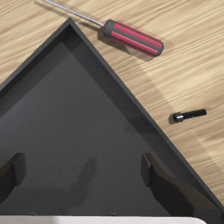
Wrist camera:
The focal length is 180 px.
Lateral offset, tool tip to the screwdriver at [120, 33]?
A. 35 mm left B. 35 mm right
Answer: B. 35 mm right
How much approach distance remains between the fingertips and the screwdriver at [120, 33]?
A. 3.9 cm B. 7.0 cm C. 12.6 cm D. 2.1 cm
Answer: B. 7.0 cm
